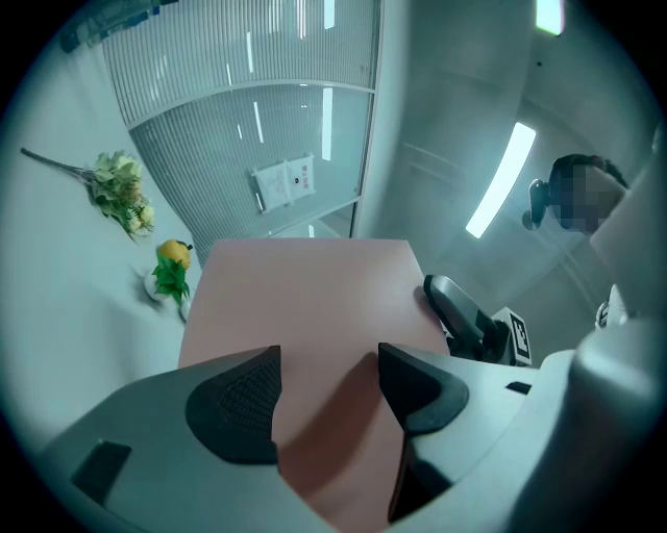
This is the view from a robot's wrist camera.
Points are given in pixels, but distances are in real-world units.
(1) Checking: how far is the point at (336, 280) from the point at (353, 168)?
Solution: 1.68m.
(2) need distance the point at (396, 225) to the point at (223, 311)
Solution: 2.97m.
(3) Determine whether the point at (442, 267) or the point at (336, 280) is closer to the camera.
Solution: The point at (336, 280).
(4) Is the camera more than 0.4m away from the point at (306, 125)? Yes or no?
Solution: Yes.
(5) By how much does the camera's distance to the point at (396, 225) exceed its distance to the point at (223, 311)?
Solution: 2.57m.
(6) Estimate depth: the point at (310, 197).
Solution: 1.34m.
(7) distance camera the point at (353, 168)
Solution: 1.42m.
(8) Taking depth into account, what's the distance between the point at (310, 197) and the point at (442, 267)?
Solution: 2.40m.
